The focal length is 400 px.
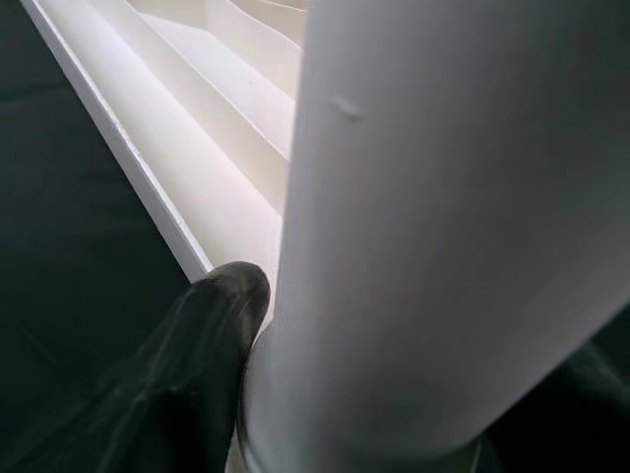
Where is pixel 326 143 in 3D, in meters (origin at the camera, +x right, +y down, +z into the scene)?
(0.002, -0.015, 0.067)

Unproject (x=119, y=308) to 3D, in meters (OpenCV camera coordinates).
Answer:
(-0.086, 0.033, 0.173)

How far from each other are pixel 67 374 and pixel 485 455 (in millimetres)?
153

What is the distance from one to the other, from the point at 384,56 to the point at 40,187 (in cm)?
22.5

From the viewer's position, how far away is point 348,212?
0.062m

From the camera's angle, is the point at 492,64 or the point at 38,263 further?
the point at 38,263

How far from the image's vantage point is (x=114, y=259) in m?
0.189

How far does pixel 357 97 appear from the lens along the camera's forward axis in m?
0.060

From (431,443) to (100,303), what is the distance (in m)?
0.159

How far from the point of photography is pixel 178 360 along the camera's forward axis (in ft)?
0.189

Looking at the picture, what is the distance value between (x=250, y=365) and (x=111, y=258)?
14.4 cm

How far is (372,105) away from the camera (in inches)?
2.28

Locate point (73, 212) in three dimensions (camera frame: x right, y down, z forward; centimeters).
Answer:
(-12.6, -1.1, 20.6)

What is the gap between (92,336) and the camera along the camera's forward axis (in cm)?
16.4

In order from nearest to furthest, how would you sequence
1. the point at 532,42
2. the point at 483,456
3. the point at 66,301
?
the point at 532,42, the point at 483,456, the point at 66,301

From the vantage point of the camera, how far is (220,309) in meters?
0.067

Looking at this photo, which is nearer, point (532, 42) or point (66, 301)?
point (532, 42)

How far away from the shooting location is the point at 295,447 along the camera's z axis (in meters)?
0.063

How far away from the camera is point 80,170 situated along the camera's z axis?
226 mm

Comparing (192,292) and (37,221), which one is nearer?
(192,292)

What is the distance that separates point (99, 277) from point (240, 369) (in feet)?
0.466

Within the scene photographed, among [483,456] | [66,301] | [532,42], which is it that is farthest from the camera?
[66,301]

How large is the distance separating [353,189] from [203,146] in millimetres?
198
